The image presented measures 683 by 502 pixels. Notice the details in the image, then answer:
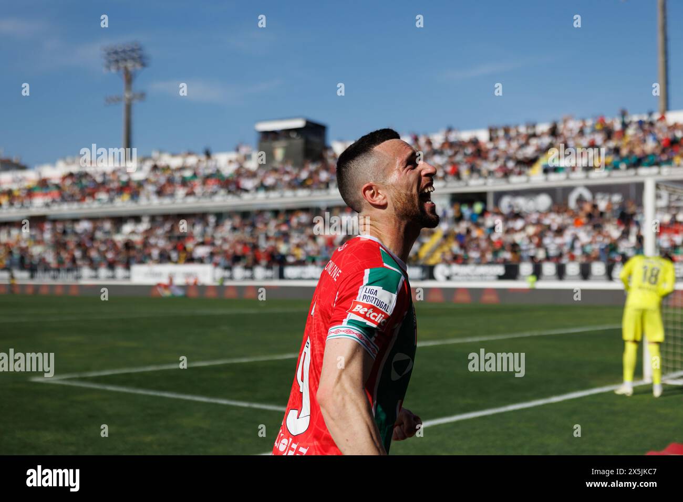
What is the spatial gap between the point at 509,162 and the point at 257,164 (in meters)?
20.4

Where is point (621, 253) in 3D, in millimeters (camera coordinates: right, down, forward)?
(11547, 119, 30516)

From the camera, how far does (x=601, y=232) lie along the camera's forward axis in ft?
107

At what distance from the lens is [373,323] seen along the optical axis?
218cm

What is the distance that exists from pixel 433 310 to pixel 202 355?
560 inches

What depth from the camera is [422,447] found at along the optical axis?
6.76 metres

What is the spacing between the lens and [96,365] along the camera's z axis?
12312mm

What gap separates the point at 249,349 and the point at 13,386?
5012mm

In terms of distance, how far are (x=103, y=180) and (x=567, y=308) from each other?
43.6 meters

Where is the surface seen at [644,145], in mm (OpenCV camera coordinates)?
(14248, -4980, 34781)

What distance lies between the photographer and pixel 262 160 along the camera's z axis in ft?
73.6

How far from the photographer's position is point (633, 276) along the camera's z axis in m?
9.93

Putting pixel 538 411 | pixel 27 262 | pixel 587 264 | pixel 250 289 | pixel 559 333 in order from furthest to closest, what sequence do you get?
pixel 27 262
pixel 250 289
pixel 587 264
pixel 559 333
pixel 538 411

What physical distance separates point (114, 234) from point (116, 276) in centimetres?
969

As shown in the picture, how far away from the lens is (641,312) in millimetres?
9789

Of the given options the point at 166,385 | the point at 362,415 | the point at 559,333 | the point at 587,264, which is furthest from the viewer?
the point at 587,264

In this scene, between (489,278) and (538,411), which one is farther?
(489,278)

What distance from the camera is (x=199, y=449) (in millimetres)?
6723

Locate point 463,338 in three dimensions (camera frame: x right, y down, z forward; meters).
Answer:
(2.66, 1.92, 16.16)

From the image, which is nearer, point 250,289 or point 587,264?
point 587,264

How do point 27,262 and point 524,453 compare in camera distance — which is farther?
point 27,262

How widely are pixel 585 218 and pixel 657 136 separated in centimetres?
515

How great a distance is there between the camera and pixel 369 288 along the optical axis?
7.25 ft
